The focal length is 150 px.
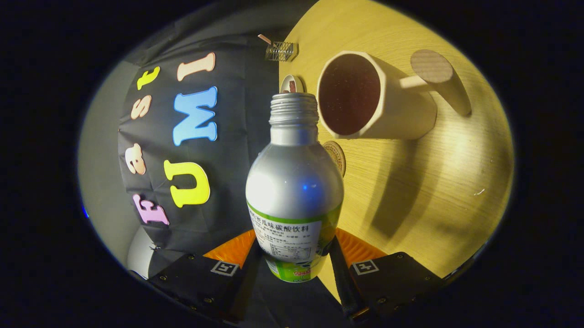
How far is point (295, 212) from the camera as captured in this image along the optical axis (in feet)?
0.242

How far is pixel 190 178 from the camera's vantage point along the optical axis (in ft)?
2.120

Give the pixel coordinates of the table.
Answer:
(433, 191)

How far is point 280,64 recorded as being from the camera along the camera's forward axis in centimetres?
52.0

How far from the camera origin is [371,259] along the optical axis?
0.227 ft

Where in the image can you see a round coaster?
(336, 157)

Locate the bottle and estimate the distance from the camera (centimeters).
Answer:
(294,191), 7.3 centimeters

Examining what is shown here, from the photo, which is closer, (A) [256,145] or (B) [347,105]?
(B) [347,105]

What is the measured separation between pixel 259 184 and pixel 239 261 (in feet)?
0.218

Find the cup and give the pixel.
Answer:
(365, 98)

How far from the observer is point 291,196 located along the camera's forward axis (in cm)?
7.3

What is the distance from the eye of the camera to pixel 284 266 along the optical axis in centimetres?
10.1

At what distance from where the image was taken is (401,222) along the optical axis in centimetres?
15.0

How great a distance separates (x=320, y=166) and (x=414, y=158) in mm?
126

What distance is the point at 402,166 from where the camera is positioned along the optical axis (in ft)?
0.478

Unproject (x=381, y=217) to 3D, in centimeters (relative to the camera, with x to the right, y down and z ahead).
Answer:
(12.3, 8.1, 18.5)

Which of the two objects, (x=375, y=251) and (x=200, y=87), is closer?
(x=375, y=251)

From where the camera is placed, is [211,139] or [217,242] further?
[217,242]

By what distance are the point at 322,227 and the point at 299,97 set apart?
0.087 m

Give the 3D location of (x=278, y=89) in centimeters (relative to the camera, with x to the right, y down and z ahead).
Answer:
(-9.5, -47.9, 66.7)
